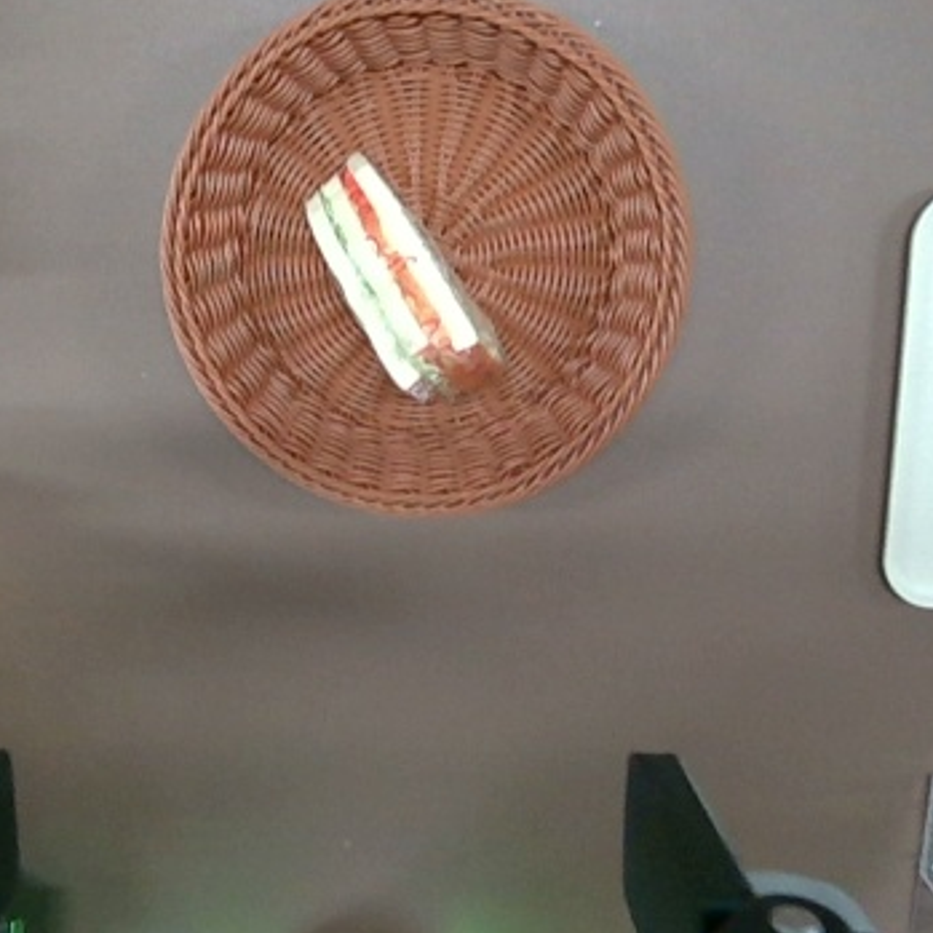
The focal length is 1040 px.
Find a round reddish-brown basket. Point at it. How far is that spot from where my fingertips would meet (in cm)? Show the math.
Where the fingertips would meet: pixel (328, 768), depth ≈ 16.3 cm
Round reddish-brown basket: pixel (525, 148), depth ≈ 59.6 cm
Ahead = object depth - fingertip depth = 59.6 - 16.3 = 43.3 cm
Right of the fingertips ≈ 8.1 cm
Down from the fingertips ≈ -21.8 cm
Distance = sqrt(ahead^2 + right^2 + down^2) = sqrt(43.3^2 + 8.1^2 + (-21.8)^2) = 49.2 cm
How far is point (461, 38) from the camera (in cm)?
56.5
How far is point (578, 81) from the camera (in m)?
0.554
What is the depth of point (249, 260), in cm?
62.0
